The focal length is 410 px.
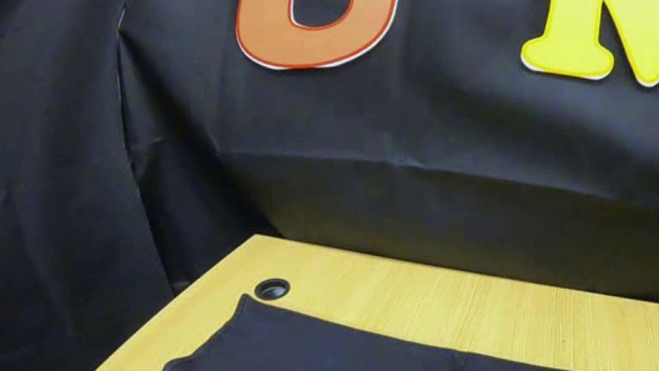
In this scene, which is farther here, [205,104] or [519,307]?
[205,104]

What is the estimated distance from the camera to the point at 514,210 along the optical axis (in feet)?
1.572

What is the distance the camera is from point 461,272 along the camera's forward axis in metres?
0.573

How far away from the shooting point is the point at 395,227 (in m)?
0.589

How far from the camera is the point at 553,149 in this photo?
426 mm

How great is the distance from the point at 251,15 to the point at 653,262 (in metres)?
0.741

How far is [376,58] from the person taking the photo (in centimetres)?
51.3

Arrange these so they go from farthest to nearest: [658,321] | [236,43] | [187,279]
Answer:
[187,279] → [236,43] → [658,321]

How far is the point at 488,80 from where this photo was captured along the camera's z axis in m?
0.444

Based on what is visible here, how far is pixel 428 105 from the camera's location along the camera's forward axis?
1.619ft

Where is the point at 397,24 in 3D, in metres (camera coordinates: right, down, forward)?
(0.069, -0.243, 0.486)

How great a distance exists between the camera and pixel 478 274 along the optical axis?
56.7 cm

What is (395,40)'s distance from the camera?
0.494 metres

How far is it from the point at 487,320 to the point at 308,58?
0.489 meters

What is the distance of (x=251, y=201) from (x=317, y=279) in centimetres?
21.3

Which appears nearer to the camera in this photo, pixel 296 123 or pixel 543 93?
pixel 543 93

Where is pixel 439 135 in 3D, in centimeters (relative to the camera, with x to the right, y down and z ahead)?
(13.6, -7.5, 49.7)

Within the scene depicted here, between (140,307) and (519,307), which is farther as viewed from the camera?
(140,307)

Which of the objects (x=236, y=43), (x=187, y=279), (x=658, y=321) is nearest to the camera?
(x=658, y=321)

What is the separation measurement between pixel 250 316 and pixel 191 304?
0.113 metres

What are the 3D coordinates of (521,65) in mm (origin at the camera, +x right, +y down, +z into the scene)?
(209, -173, 420)

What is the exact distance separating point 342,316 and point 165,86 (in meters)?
0.568

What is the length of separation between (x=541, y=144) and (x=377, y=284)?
325 millimetres
